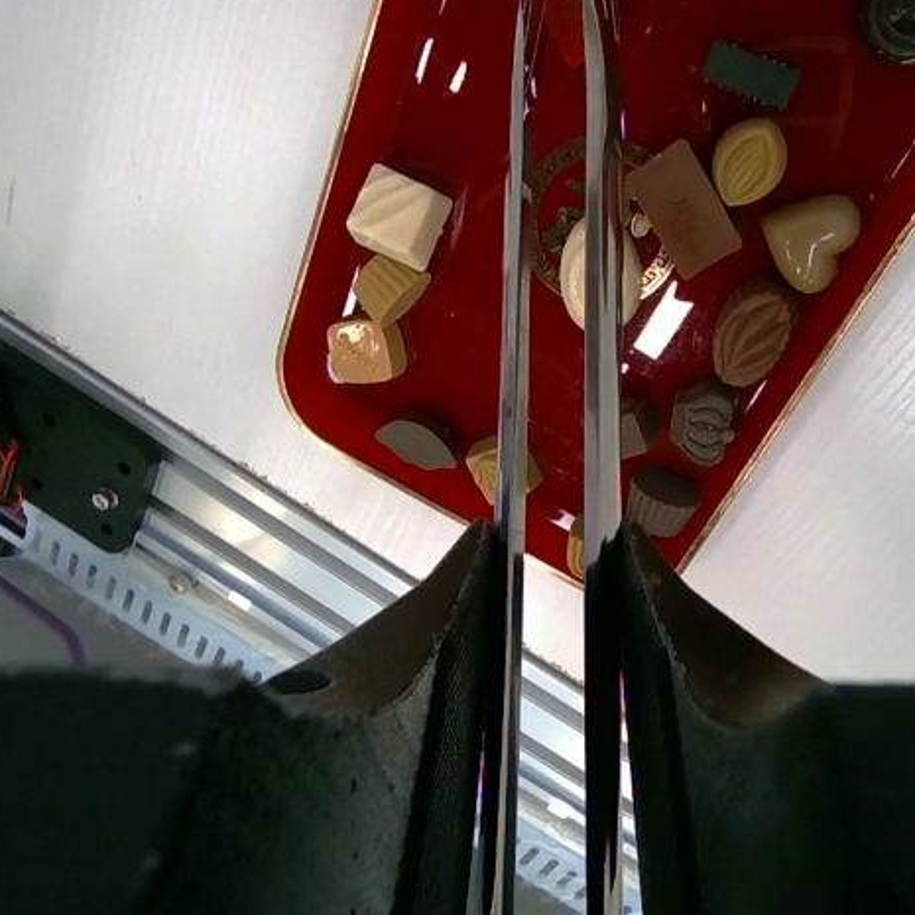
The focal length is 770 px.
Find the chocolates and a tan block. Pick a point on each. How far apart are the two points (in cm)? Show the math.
Chocolates: at (750, 162), depth ≈ 21.7 cm
Tan block: at (685, 205), depth ≈ 22.5 cm
Offset across the image ≈ 2.0 cm
Depth offset = 22.5 − 21.7 = 0.8 cm
Total distance = √(offset across the image² + depth offset²) = √(2.0² + 0.8²) = 2.2 cm
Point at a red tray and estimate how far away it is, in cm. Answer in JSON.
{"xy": [461, 109], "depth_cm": 24.5}
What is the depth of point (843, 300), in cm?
22.8
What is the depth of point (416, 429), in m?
0.28
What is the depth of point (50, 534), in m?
0.38
